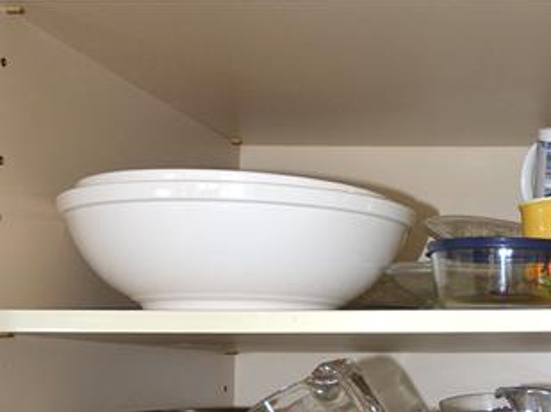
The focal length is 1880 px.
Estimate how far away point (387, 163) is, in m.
1.977
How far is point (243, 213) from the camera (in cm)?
142.8
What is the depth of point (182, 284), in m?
1.451
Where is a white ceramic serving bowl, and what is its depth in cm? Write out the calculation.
Position in the image: (236, 239)
Opposite edges: (72, 236), (400, 243)
Size in the image = sqrt((400 - 72)**2 + (243 - 236)**2) = 328 px
Real size ~ 25.2 cm
Distance from the camera = focal length * real size / size in the image = 1880 * 25.2 / 328 = 144.4 cm
